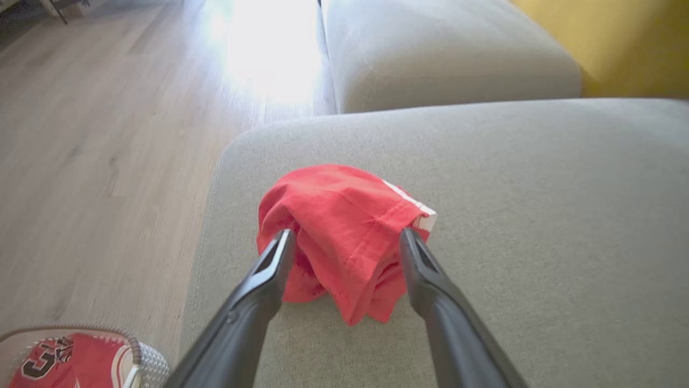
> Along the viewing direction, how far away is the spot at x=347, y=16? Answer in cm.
~80.3 cm
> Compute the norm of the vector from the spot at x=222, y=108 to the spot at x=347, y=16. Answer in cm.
~61.3 cm
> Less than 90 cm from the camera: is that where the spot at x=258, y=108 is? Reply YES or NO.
NO
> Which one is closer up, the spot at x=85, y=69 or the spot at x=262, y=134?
the spot at x=262, y=134
